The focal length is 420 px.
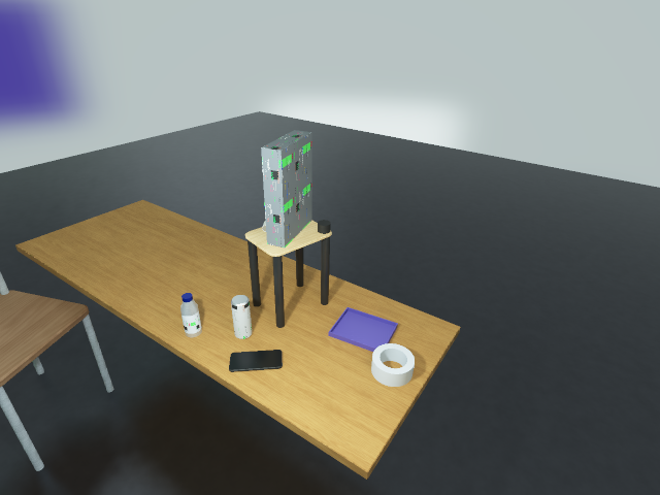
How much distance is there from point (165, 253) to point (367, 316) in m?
0.885

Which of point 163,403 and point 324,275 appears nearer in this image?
point 324,275

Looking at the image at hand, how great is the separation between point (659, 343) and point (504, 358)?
88.4 cm

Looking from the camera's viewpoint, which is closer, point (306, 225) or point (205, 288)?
point (306, 225)

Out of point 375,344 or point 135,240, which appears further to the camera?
point 135,240

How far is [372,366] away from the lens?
1.151 m

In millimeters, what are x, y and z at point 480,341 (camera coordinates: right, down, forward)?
(794, 499, 2206)

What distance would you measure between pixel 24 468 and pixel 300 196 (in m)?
1.470

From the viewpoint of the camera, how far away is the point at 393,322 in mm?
1331

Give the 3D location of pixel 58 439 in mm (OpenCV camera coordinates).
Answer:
(-1082, 766, 1660)

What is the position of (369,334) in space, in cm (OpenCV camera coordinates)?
(12.4, 27.1, 129.7)

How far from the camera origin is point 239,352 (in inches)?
47.72

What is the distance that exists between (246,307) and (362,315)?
385 millimetres

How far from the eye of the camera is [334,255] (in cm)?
294.6

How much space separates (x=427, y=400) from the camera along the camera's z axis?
186.6 centimetres

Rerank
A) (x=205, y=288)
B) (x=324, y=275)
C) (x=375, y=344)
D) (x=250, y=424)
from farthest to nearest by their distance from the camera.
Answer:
1. (x=250, y=424)
2. (x=205, y=288)
3. (x=324, y=275)
4. (x=375, y=344)

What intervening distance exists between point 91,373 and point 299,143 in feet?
5.172

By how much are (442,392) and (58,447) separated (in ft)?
5.282

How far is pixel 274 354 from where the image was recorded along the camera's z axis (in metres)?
1.208

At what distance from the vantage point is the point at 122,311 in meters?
1.371

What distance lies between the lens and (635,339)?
2.247 meters

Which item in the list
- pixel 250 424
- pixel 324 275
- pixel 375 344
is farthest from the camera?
pixel 250 424

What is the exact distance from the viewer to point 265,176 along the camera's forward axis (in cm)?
112.1
